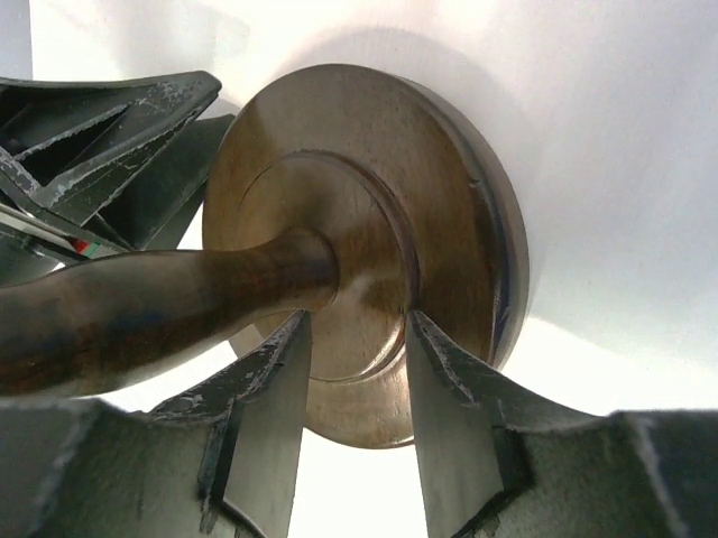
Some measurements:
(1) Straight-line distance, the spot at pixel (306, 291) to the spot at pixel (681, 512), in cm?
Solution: About 12.9 centimeters.
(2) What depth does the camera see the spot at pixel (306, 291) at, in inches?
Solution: Looks like 6.0 inches.
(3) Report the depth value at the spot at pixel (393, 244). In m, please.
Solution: The camera is 0.149 meters from the spot at pixel (393, 244).
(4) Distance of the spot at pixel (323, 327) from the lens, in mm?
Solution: About 169 millimeters from the camera.
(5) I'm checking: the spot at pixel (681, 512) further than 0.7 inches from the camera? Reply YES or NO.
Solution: YES.
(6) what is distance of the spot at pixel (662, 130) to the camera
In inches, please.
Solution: About 4.7 inches from the camera.
